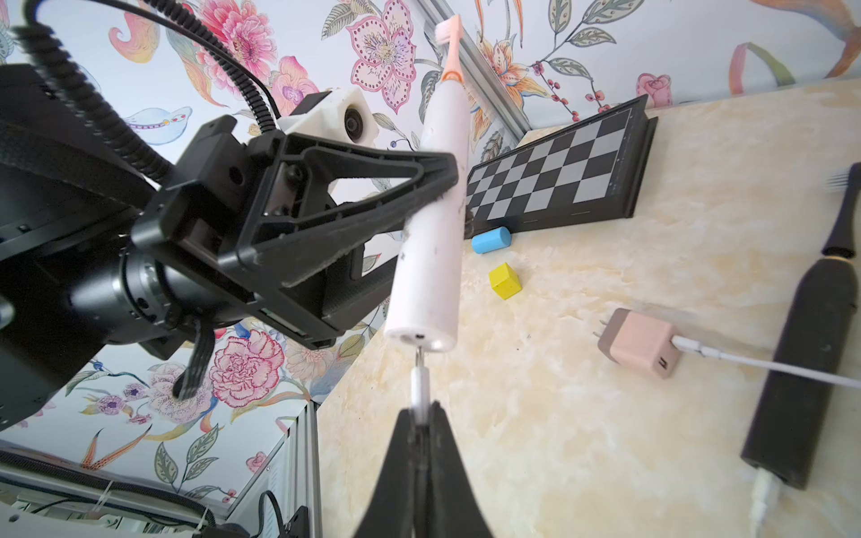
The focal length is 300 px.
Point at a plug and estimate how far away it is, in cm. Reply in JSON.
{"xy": [635, 340], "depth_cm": 24.2}
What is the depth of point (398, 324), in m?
0.09
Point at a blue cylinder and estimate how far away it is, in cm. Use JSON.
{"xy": [494, 240], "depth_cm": 46.4}
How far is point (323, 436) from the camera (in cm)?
55.1
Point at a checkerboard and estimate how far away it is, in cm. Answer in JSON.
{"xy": [542, 185], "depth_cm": 42.8}
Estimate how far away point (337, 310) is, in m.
0.13
